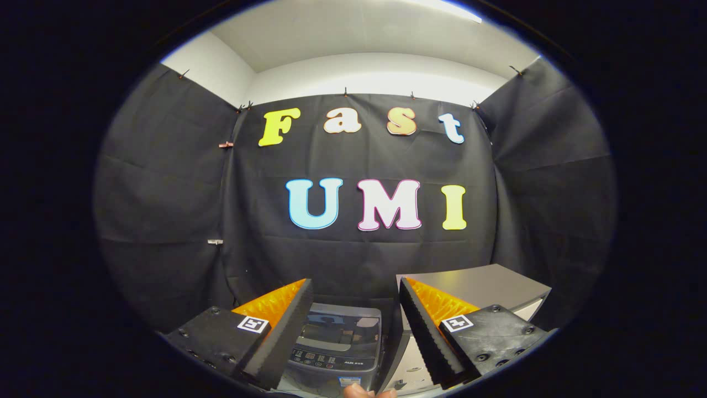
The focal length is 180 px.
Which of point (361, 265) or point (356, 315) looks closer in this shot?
point (356, 315)

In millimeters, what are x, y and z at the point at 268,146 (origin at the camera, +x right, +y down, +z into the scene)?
(-603, -461, 1049)

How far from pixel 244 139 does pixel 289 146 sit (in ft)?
1.343

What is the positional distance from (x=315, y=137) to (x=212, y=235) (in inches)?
38.48

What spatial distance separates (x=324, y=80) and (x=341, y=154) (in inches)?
35.33

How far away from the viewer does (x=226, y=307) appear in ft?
2.654

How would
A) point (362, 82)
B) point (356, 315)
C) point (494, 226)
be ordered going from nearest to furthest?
point (356, 315) < point (494, 226) < point (362, 82)

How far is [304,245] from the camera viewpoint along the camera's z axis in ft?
3.130

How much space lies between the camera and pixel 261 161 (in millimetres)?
1031

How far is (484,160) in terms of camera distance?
972 millimetres

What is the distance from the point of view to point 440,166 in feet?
3.394

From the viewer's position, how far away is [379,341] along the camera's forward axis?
439mm

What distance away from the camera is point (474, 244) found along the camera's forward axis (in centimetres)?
92.6

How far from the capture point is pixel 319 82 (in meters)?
1.157

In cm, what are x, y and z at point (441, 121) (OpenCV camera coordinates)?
(60.7, -70.5, 107.8)

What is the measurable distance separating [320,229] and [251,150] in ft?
2.624

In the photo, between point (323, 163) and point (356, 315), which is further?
point (323, 163)

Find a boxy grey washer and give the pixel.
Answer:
(337, 345)
